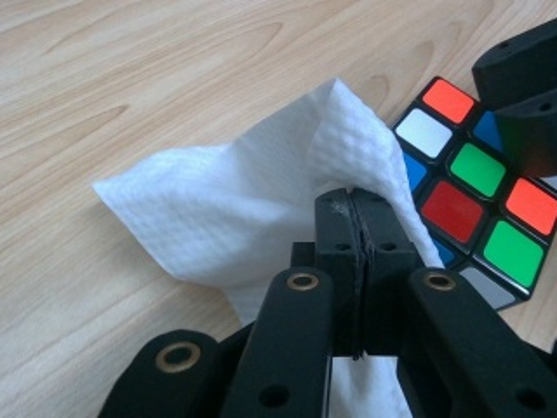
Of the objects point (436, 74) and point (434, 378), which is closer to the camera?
point (434, 378)

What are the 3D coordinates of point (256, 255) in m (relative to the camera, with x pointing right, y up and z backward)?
(-0.005, -0.012, -0.100)

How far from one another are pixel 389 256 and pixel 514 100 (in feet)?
0.306

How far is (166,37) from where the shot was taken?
7.70 inches

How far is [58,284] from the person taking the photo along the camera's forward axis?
134 millimetres

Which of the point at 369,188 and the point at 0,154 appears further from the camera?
the point at 0,154

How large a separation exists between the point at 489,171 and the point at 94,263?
13.4 centimetres

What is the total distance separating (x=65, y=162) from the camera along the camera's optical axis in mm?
156

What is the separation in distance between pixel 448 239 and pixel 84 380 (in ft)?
0.377

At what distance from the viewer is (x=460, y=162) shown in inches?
4.19

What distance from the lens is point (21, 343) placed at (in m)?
0.124

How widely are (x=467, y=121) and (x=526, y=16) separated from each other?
21.1cm

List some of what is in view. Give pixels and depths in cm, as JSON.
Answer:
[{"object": "white wipe", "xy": [232, 216], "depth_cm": 10.0}]

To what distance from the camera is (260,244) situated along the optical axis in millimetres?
99

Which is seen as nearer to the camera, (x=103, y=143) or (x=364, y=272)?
(x=364, y=272)

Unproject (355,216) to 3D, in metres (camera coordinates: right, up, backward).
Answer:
(0.016, -0.002, -0.078)

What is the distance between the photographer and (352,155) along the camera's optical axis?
0.265 feet

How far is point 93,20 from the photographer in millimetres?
195
